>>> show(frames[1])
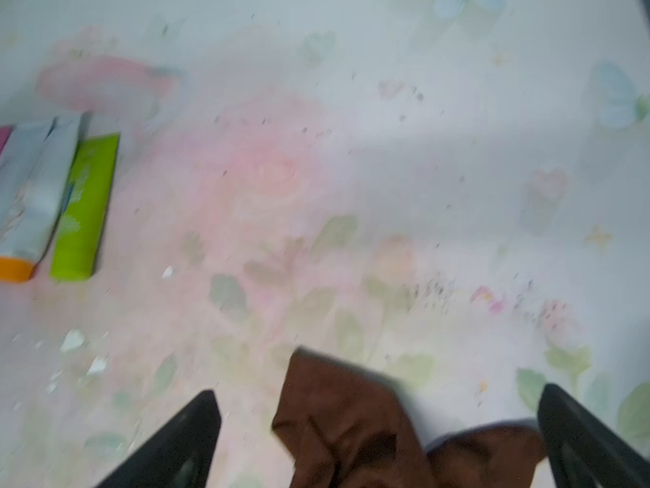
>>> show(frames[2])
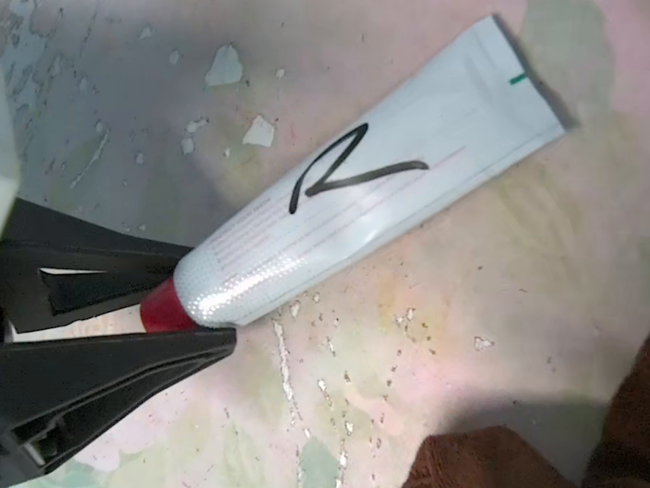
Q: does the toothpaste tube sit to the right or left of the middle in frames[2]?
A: Right.
